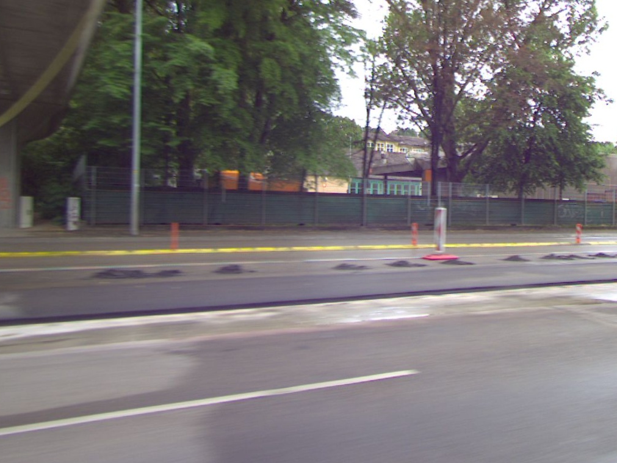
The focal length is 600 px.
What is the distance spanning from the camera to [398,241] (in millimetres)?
18286

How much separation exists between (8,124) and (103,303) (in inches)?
746

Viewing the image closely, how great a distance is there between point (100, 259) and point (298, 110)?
16.0m

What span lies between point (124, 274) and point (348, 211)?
18756mm

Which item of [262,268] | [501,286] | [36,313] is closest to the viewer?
[36,313]

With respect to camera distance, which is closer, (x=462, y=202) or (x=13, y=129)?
(x=13, y=129)

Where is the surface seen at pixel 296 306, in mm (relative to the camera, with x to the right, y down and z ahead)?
(-138, 1000, 8576)

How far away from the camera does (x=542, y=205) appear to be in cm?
3350

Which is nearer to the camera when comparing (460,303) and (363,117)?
(460,303)

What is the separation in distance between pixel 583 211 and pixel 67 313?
33.0 metres

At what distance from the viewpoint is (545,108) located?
30.0 metres

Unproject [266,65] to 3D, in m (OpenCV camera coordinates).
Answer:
(-1.53, -6.03, 23.06)

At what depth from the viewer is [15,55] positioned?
16.8 m

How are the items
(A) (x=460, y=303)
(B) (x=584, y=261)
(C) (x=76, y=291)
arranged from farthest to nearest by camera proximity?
1. (B) (x=584, y=261)
2. (C) (x=76, y=291)
3. (A) (x=460, y=303)

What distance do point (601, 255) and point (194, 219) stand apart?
59.4 feet

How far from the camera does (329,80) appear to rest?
25003 millimetres

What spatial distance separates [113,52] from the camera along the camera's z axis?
22611 millimetres

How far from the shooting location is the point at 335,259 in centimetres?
1362

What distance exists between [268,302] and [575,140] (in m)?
29.6

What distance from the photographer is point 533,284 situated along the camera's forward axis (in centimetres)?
1050

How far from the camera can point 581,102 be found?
97.7 feet

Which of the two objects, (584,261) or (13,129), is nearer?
(584,261)

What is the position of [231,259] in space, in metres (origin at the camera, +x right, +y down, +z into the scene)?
(-1.60, 0.56, 13.41)
